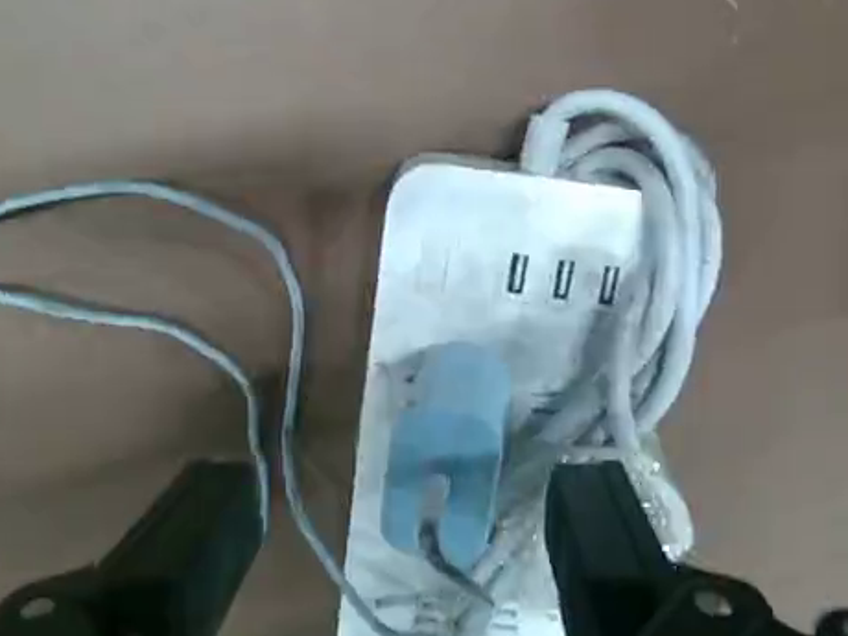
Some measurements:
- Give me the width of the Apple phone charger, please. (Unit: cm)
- 2.8 centimetres
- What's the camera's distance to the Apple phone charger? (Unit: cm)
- 17.5 centimetres
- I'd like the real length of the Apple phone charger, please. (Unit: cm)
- 5.7 centimetres
